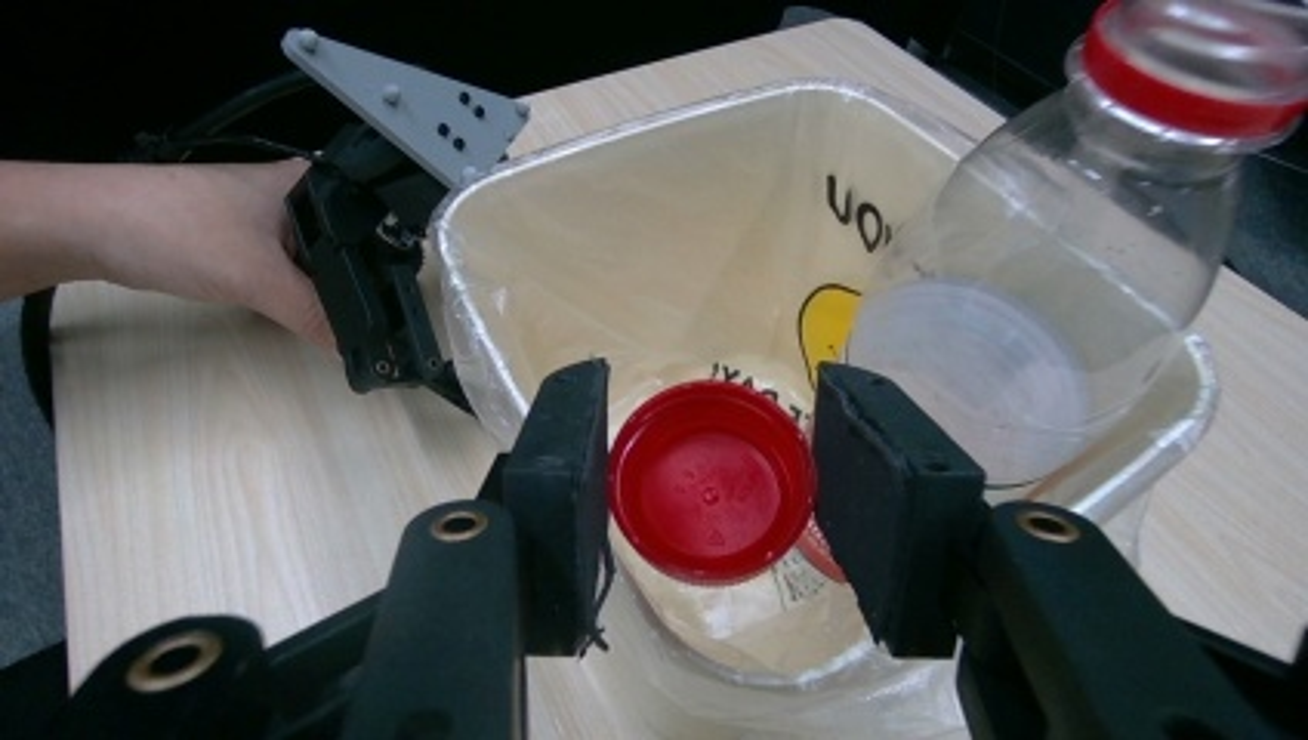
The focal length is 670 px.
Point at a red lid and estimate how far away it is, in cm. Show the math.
Position in the image: (711, 479)
Edges: (711, 380), (711, 584)
Size in the image = 584 − 380 = 204 px
Real size ≈ 2.8 cm
Distance from the camera = focal length × real size / size in the image = 670 × 2.8 / 204 = 9.2 cm
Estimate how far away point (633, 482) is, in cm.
9.5
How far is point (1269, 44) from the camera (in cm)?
9.0
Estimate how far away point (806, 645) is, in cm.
25.2
